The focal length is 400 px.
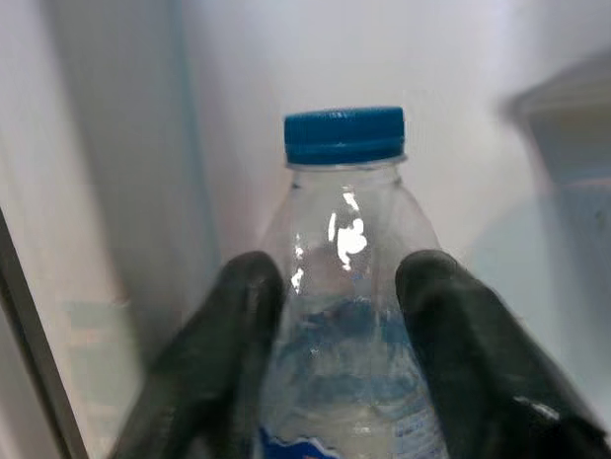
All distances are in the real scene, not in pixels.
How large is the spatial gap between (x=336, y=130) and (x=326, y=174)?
12 mm

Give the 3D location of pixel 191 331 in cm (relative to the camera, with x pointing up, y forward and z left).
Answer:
(-1.7, 6.8, 1.9)

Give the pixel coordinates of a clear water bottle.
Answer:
(343, 332)

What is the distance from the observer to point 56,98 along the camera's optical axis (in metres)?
0.072

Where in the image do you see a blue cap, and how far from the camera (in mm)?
[344,133], 89 mm

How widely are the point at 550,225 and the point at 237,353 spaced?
122 mm

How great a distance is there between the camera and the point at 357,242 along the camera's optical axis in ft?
0.323

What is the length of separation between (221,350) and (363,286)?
0.142 ft

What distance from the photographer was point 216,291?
8.0 centimetres

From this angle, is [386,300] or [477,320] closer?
[477,320]

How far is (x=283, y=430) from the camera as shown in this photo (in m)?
0.098

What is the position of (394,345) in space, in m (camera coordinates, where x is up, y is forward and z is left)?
(-0.028, 0.097, -0.021)

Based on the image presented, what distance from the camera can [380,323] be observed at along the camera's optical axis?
0.317 feet

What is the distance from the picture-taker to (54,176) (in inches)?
3.00

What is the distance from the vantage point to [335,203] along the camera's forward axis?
0.098m

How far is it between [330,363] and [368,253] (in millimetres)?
28

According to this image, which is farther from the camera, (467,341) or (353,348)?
(353,348)

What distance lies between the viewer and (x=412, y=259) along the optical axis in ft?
0.305
